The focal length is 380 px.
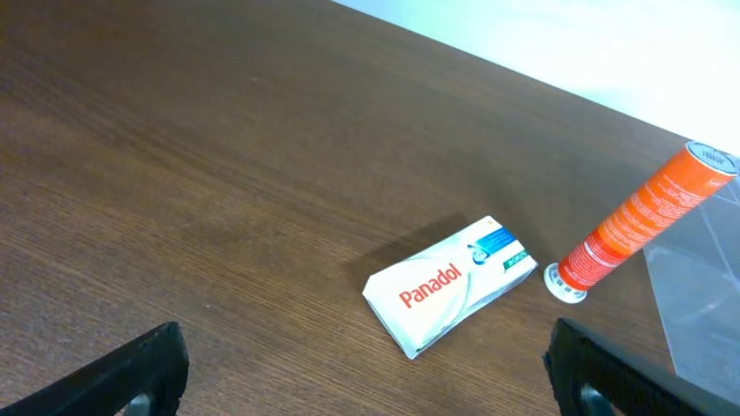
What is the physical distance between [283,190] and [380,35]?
340 mm

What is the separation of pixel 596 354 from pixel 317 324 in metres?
0.179

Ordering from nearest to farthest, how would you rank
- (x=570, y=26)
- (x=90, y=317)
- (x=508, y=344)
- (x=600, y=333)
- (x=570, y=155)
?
(x=90, y=317) < (x=508, y=344) < (x=600, y=333) < (x=570, y=155) < (x=570, y=26)

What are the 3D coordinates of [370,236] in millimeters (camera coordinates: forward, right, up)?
(287, 0, -21)

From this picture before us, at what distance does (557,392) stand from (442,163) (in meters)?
0.292

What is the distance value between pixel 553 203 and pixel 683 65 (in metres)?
0.332

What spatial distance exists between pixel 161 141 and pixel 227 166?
5.8 cm

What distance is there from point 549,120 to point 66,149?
50.5 centimetres

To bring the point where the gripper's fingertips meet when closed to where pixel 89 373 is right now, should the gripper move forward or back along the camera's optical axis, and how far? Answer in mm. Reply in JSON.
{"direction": "back", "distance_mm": 28}

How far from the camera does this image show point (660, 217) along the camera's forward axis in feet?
0.722

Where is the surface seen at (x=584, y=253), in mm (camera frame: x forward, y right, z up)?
(265, 152, -32)

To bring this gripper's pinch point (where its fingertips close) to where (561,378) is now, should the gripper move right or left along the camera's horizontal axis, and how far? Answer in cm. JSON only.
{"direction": "right", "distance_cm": 4.7}

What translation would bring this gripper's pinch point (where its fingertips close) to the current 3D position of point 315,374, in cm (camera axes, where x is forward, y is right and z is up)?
(11.6, -3.0, -6.0)

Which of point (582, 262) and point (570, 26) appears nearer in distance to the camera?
point (582, 262)

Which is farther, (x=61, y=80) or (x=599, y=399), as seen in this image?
(x=61, y=80)

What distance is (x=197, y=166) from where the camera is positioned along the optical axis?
29.2 centimetres

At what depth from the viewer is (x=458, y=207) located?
0.332 meters

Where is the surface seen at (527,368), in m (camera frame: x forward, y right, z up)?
(0.245, 0.103, -0.105)

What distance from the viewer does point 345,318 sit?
0.782ft

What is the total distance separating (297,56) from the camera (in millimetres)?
441

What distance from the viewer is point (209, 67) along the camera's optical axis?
38.3cm

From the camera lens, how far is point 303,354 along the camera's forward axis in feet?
0.712

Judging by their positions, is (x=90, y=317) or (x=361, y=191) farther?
(x=361, y=191)

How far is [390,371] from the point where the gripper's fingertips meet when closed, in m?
0.142

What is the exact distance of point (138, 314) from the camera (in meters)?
0.210

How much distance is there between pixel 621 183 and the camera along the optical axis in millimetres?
423

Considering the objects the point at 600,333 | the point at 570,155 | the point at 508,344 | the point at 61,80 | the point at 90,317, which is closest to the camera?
the point at 90,317
